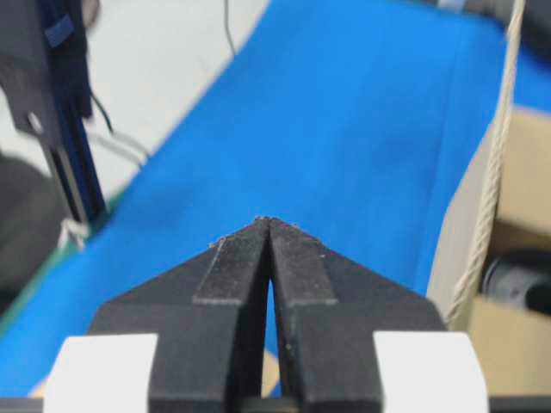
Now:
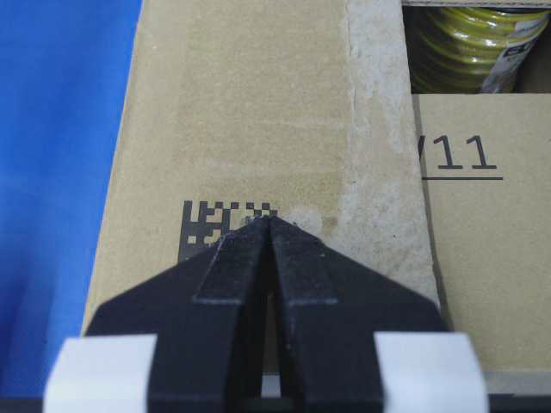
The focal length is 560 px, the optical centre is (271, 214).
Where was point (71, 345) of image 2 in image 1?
on the gripper
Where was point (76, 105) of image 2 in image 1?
hidden
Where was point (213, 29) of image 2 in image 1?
[503, 305]
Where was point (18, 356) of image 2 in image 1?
out of view
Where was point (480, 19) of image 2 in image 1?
out of view
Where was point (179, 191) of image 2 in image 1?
out of view
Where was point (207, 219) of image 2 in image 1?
out of view
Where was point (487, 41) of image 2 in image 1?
out of view
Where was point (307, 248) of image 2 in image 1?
on the gripper
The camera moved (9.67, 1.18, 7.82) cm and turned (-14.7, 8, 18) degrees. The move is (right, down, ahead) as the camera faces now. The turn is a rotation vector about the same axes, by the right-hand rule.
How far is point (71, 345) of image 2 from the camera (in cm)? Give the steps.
In image 1: it moves with the camera, so can't triangulate
Depth ~ 8.2 cm
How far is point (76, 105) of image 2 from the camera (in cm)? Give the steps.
In image 1: hidden, so can't triangulate
Depth ~ 32.6 cm
